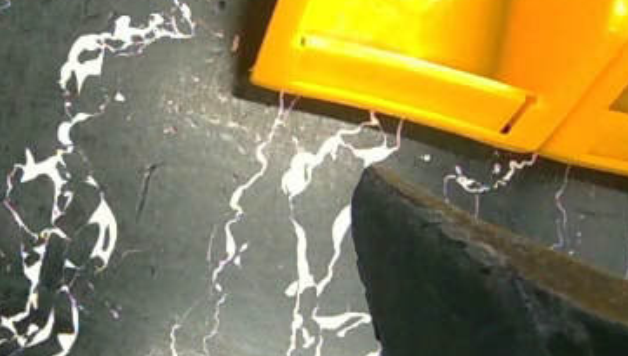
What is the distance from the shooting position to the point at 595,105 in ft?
1.019

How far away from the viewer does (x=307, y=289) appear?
33.9cm

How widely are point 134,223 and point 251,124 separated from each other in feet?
0.219

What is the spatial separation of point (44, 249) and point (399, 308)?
220mm

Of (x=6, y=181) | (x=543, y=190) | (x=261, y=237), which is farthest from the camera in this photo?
(x=543, y=190)

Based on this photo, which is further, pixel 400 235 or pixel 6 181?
pixel 6 181

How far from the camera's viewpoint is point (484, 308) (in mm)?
102

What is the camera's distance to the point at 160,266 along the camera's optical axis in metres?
0.323

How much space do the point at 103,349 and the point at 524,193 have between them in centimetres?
19.7

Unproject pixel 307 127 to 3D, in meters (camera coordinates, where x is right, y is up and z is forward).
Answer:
(-0.004, 0.023, 0.340)

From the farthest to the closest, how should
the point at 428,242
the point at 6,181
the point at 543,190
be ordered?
the point at 543,190 > the point at 6,181 > the point at 428,242

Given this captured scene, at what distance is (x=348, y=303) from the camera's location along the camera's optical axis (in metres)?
0.344

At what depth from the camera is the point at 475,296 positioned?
0.105 meters

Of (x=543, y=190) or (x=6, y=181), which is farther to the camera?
(x=543, y=190)

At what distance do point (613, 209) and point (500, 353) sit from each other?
0.297 metres

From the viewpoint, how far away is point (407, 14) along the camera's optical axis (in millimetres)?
350

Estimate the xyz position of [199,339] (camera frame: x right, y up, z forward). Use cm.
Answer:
(-5.0, -6.9, 32.7)

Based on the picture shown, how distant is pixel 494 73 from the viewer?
1.180ft

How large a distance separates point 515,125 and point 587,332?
0.819 feet

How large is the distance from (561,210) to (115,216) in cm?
19.7

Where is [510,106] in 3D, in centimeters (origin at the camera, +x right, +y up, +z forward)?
(7.4, 2.9, 31.8)

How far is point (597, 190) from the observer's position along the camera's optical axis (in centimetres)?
37.4

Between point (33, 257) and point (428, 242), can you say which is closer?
point (428, 242)
